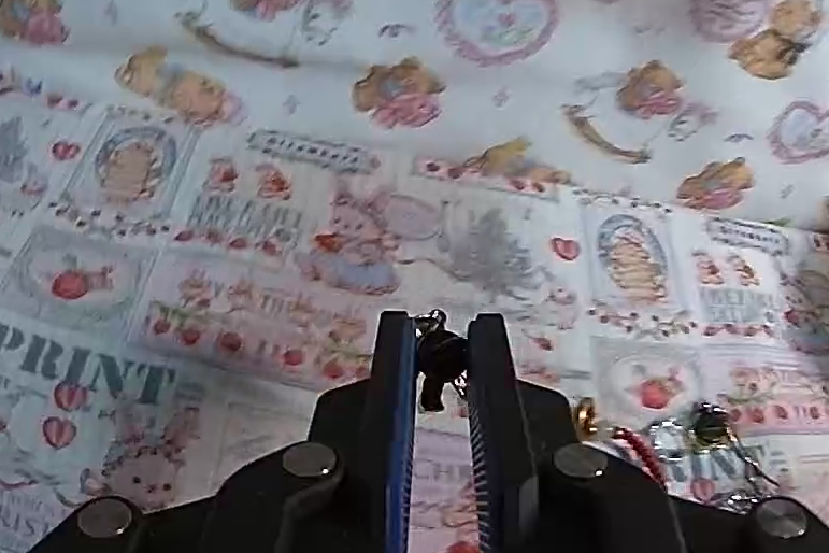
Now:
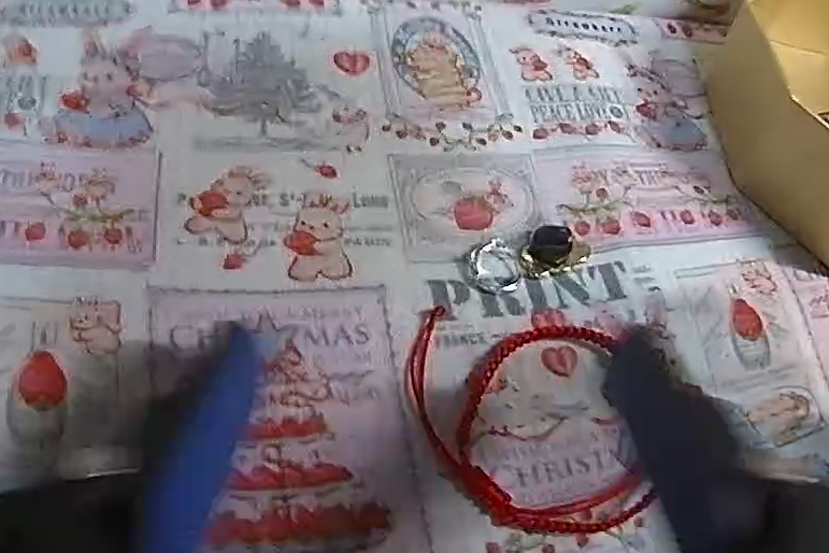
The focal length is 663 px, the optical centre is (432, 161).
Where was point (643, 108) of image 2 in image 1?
[789, 314]
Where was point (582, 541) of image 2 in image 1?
out of view
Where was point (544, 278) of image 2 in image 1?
[703, 453]
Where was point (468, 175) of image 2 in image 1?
[653, 361]
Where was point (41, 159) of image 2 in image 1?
[298, 291]
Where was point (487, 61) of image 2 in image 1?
[672, 261]
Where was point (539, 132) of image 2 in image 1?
[709, 330]
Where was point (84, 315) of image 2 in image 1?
hidden
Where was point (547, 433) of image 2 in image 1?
out of view
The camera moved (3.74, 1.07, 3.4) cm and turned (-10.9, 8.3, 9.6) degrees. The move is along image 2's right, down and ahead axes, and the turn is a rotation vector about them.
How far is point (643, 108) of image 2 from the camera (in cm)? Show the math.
In image 1: (789, 314)
Lens distortion: too large to triangulate
Estimated depth ≈ 21.0 cm
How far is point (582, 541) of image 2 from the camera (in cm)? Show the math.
In image 1: out of view, so can't triangulate
Estimated depth ≈ 12.1 cm
